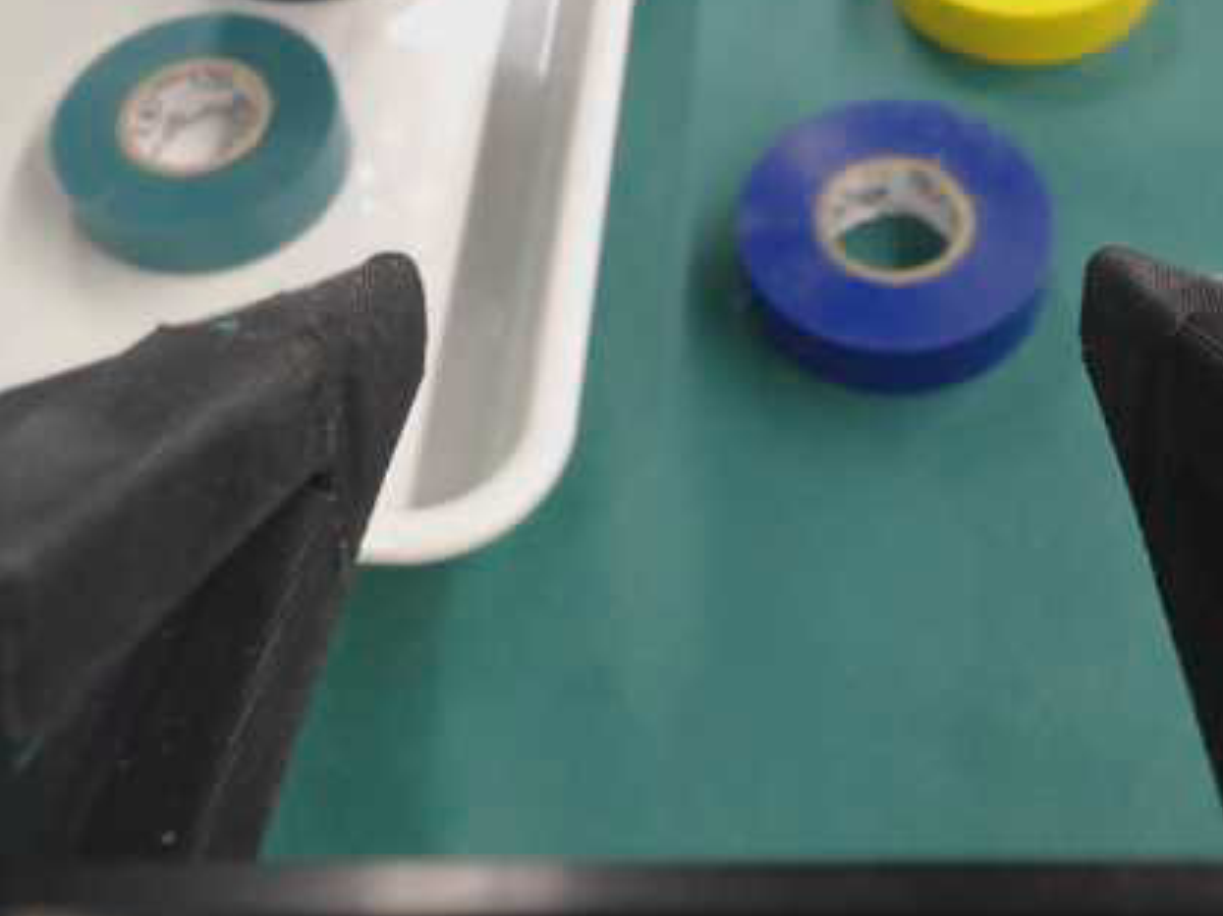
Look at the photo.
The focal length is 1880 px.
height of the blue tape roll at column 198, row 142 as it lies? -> 0.025 meters
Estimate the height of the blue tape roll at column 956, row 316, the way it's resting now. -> 0.019 meters
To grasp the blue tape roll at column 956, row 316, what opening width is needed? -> 0.072 meters
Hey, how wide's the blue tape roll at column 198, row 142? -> 0.069 meters
